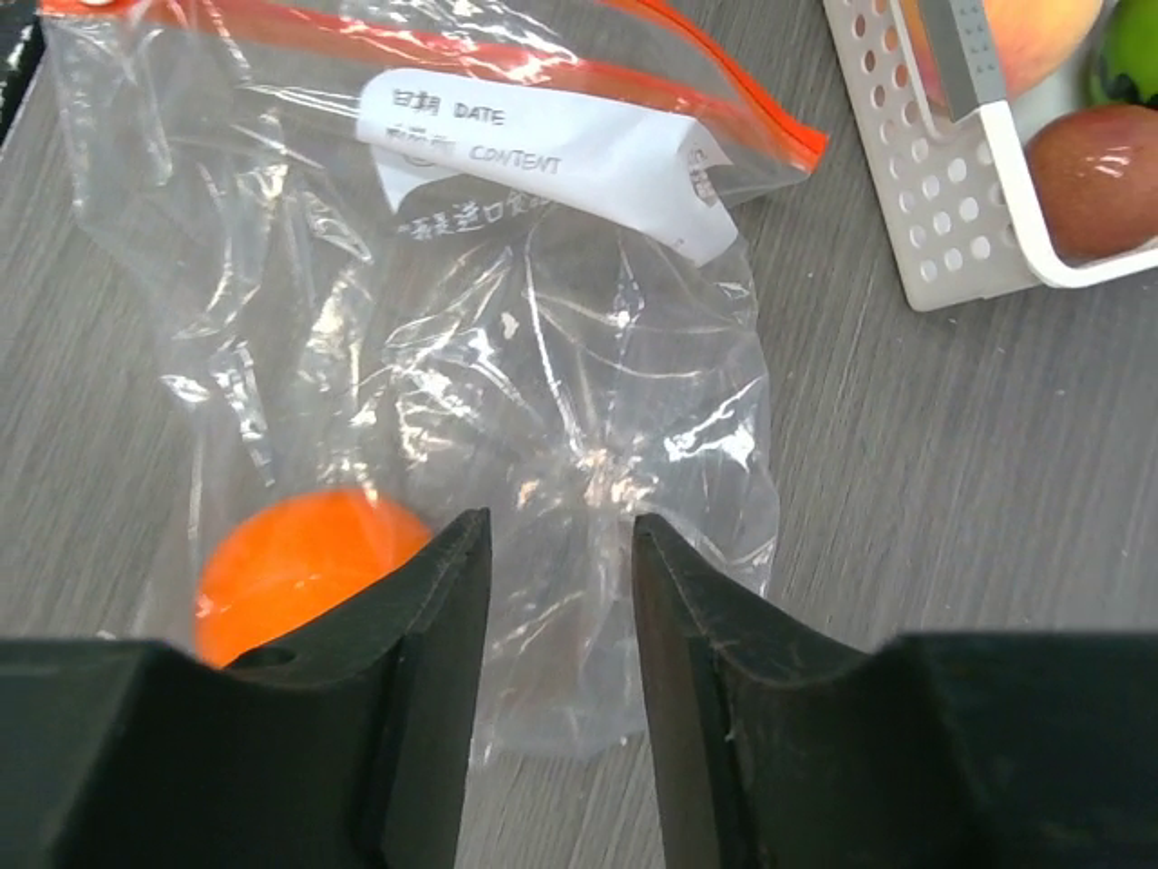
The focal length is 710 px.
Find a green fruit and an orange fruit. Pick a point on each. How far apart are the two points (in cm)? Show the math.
Green fruit: at (1124, 76), depth ~ 29.2 cm
Orange fruit: at (315, 547), depth ~ 20.1 cm
Offset across the image ~ 35.2 cm
Depth offset = 29.2 - 20.1 = 9.1 cm
Straight-line distance = sqrt(offset across the image**2 + depth offset**2) = sqrt(35.2**2 + 9.1**2) = 36.4 cm
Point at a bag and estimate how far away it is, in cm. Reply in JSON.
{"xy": [456, 267], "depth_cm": 27.8}
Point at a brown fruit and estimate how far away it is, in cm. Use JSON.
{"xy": [1095, 158], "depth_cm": 27.6}
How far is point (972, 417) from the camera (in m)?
0.314
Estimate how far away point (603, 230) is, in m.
0.286
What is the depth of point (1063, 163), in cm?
28.2
